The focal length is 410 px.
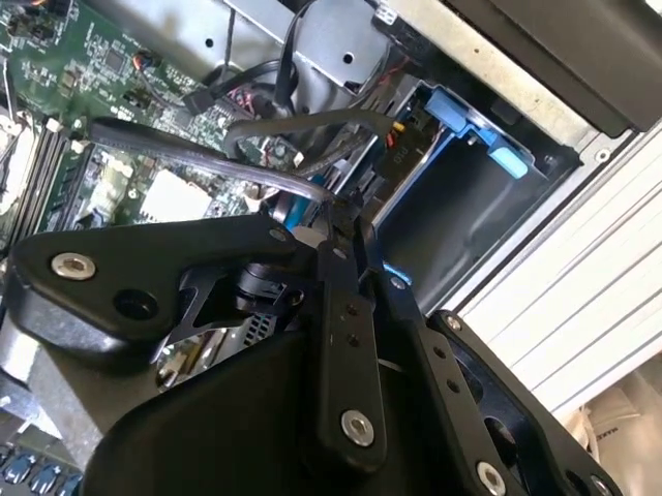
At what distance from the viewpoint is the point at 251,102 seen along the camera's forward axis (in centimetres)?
28.8

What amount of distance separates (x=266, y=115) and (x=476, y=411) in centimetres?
26.6

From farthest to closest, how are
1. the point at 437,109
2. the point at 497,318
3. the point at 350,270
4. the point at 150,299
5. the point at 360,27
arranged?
1. the point at 497,318
2. the point at 360,27
3. the point at 437,109
4. the point at 350,270
5. the point at 150,299

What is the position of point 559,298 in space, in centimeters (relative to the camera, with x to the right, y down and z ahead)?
(20.7, 4.6, 36.6)

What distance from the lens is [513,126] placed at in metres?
0.160

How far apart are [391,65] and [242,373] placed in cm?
18.0

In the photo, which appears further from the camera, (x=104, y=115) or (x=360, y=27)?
(x=104, y=115)

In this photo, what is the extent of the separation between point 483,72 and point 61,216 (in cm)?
33.7

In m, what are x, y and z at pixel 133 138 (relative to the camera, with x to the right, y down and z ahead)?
(-0.071, -0.039, 0.147)

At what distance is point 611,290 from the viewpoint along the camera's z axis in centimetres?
35.9

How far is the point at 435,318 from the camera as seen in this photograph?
11.3 cm

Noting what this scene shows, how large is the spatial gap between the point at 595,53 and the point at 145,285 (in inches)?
6.03

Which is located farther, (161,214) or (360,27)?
(161,214)

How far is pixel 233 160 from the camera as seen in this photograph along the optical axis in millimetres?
148

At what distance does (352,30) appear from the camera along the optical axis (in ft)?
0.653

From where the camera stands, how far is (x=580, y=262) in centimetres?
34.9

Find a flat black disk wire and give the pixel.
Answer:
[198,150]

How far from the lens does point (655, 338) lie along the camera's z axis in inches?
14.90
